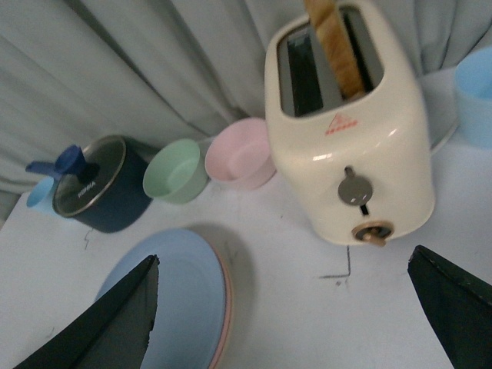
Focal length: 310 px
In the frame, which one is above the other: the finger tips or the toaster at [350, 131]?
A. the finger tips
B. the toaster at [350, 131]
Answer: B. the toaster at [350, 131]
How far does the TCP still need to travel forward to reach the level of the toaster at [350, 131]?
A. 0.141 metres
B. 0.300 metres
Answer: A. 0.141 metres
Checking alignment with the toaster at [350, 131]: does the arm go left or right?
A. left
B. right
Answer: B. right
